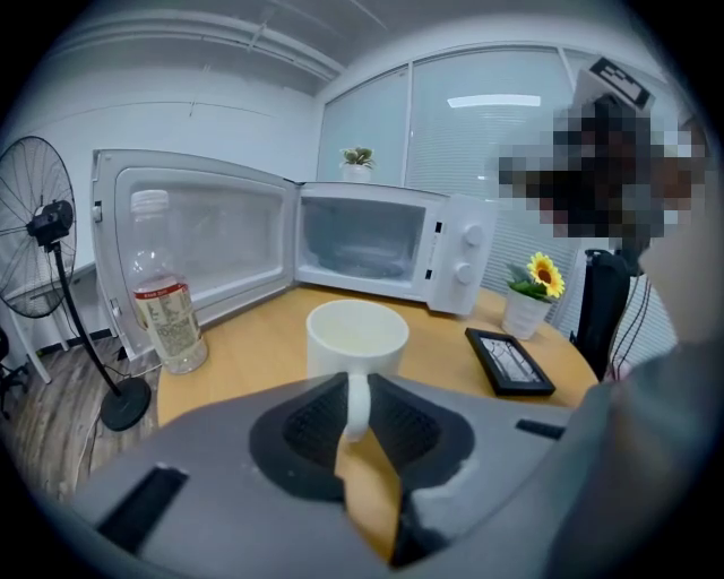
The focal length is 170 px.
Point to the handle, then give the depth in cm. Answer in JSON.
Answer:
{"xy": [356, 406], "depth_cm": 10.3}

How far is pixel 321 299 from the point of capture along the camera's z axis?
0.385 meters

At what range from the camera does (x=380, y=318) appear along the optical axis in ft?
0.475

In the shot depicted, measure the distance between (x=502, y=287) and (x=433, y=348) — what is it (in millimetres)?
872

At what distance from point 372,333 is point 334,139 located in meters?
2.120

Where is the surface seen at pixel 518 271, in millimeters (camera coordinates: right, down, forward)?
(331, -37, 284)

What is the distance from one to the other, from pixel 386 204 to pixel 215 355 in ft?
1.307

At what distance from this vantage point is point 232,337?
215 millimetres

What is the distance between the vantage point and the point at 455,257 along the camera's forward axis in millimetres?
309

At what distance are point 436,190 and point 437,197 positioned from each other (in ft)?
2.732

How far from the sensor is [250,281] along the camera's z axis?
0.944 ft

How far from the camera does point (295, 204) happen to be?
349 millimetres

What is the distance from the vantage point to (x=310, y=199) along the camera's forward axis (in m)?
0.368

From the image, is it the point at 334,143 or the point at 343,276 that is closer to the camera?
the point at 343,276

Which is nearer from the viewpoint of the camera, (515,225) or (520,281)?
(520,281)

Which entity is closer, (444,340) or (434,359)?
(434,359)

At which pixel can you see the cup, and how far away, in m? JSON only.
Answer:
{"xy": [356, 338], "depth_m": 0.147}

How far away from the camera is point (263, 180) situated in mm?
250

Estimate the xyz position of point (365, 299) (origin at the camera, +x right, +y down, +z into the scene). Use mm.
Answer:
(10, 24, 408)
